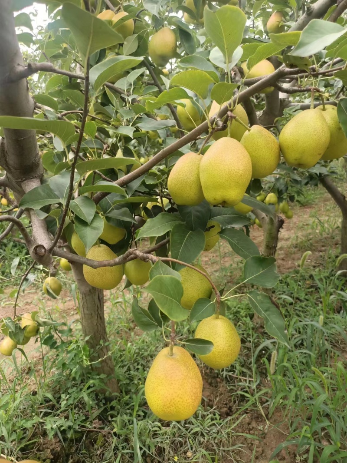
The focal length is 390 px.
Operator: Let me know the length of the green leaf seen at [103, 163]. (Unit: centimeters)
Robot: 9.6 centimetres
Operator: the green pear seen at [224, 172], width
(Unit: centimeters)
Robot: 7.5 centimetres
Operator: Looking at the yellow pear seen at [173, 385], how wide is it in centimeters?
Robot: 8.3 centimetres
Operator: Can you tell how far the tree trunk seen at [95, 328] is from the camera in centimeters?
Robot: 130.4 centimetres
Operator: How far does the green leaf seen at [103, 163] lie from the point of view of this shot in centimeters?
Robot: 62.3 centimetres
